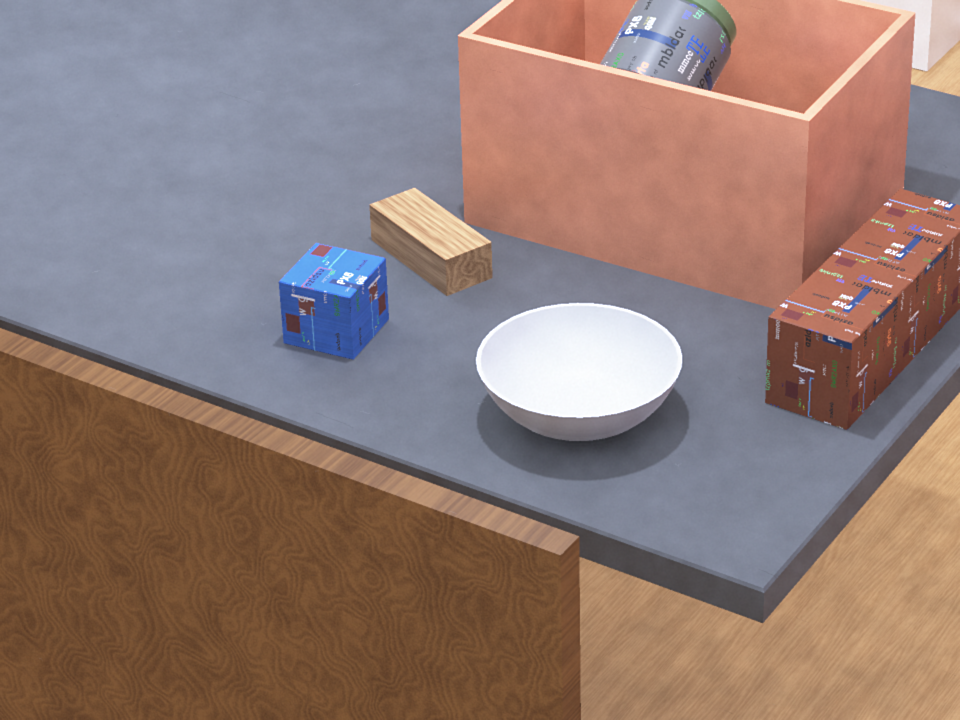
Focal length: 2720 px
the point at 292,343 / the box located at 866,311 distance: 1.4 feet
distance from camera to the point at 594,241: 7.1 feet
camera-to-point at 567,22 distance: 7.4 feet
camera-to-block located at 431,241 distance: 7.0 feet
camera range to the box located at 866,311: 6.4 feet
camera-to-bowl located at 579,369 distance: 6.6 feet
